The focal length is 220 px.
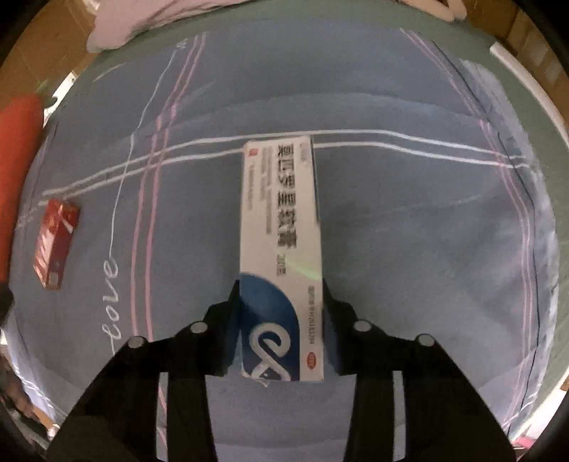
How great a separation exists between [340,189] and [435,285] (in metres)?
0.090

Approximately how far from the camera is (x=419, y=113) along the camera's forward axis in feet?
0.492

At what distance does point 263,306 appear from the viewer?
97 millimetres

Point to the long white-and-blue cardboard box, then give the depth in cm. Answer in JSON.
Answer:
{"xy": [281, 256], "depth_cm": 10.0}

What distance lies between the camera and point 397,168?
0.447 ft

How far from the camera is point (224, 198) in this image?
5.45 inches

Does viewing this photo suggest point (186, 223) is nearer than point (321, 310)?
No

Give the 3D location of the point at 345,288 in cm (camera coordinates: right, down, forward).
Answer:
(3.6, 3.3, 11.9)

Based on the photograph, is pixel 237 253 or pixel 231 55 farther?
pixel 231 55

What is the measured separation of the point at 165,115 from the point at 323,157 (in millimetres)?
155

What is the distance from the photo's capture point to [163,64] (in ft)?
0.664

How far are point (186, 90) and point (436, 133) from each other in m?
0.243

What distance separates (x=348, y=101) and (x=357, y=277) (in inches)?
5.56

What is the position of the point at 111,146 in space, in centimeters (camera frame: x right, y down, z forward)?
(-18.0, -9.0, 16.5)

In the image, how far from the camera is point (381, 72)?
168 mm

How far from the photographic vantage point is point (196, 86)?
0.574 ft

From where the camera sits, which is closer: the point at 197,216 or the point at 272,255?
the point at 272,255

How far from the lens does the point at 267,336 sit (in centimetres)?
9.4
